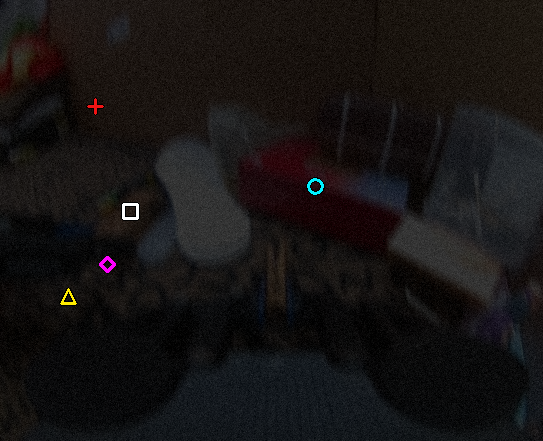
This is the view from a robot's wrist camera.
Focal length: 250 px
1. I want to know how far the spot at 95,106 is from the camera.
It's 44 centimetres away.
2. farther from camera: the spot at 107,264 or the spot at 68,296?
The spot at 107,264 is further.
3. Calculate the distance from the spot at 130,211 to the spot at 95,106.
Best guess: 44 centimetres.
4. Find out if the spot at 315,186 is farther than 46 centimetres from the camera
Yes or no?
No.
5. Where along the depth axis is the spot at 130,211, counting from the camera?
About 21 centimetres from the camera.
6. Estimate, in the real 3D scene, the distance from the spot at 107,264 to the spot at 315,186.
approx 19 centimetres
